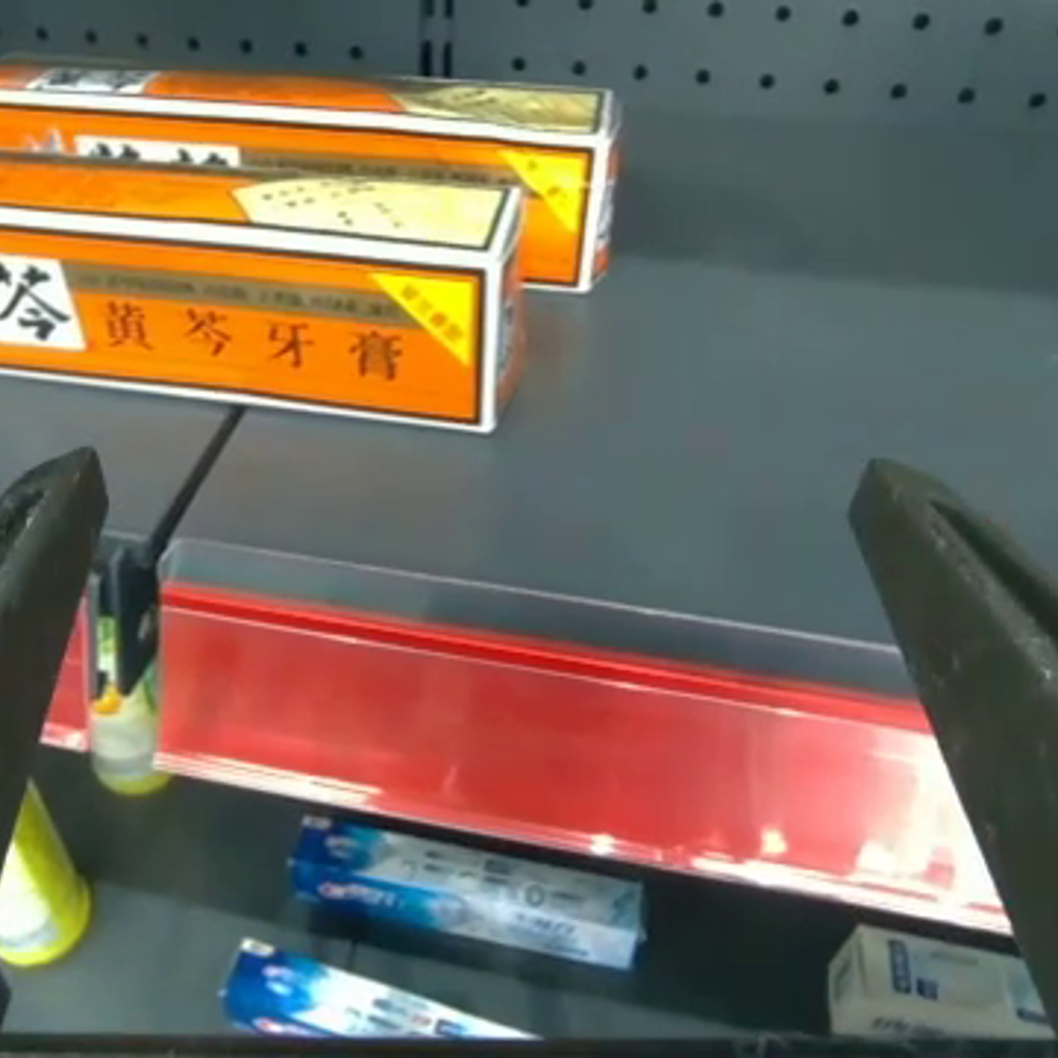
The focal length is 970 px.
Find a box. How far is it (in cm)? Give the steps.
Location: (221, 283)
Edge pixels: (114, 384), (129, 167)
Apparent size = √((129 - 114)² + (384 - 167)²) = 218 px
True size ≈ 5.2 cm
Depth = focal length · true size / apparent size = 970 · 5.2 / 218 = 23.1 cm
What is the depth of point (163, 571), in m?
0.20
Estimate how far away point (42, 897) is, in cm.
51.6
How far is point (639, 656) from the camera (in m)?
0.19
